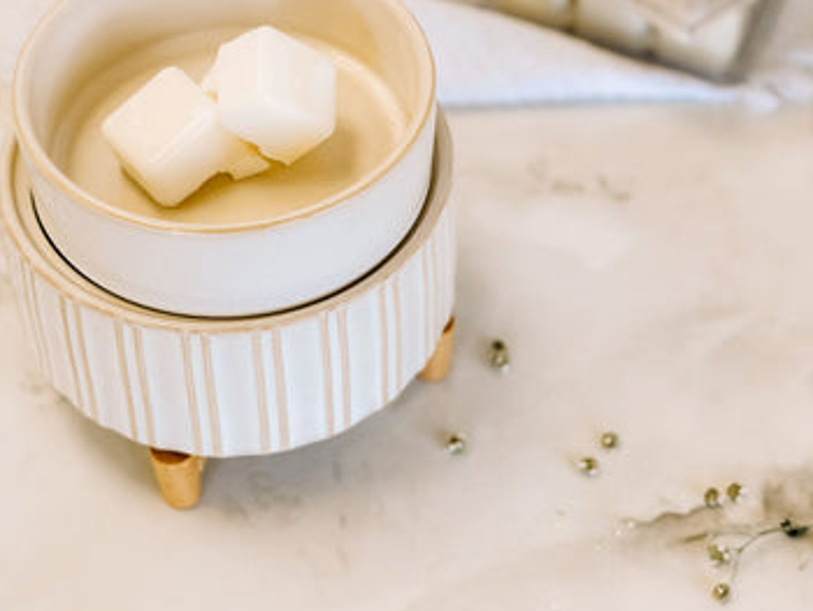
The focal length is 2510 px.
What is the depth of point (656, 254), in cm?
78.3
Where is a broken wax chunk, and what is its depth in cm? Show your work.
Location: (175, 138)
Endpoints: (117, 108), (254, 170)
Apparent span = sqrt((254 - 117)^2 + (170 - 108)^2) = 150 px
Real span: about 4.0 cm
Depth = focal length * real span / apparent span = 2510 * 4.0 / 150 = 66.9 cm
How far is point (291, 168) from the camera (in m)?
0.682
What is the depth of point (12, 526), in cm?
70.9
